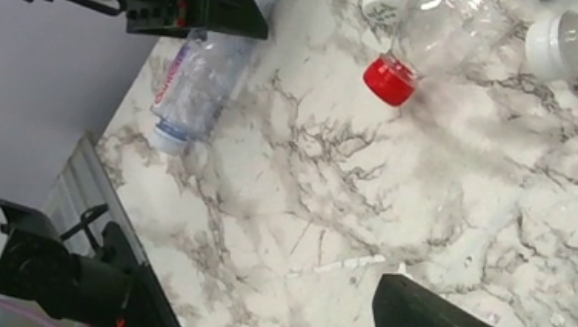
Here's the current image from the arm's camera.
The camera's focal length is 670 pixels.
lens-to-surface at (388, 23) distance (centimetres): 48.2
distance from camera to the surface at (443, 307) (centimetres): 12.0
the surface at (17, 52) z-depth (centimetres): 76.6
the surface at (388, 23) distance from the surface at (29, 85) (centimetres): 49.4
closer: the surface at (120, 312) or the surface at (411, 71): surface at (411, 71)
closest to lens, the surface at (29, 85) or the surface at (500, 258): surface at (500, 258)
